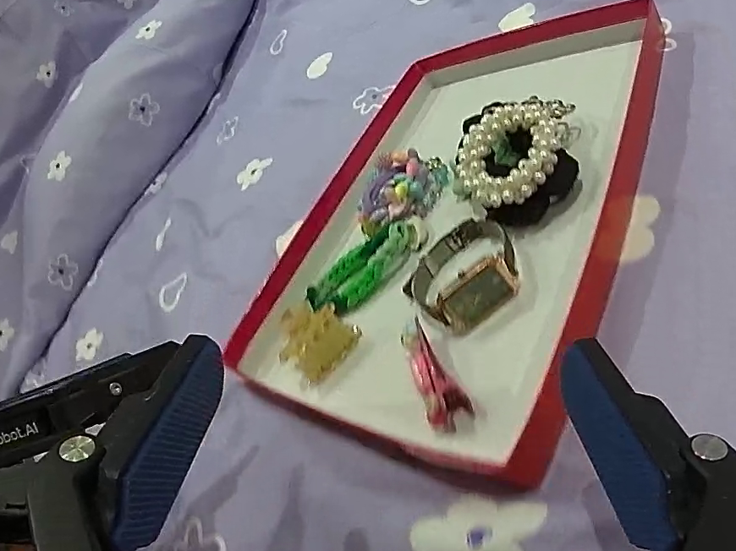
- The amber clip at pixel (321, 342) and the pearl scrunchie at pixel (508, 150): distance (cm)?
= 14.3
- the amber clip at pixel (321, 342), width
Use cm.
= 4.2
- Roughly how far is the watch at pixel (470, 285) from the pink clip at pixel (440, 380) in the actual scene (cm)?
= 4.5
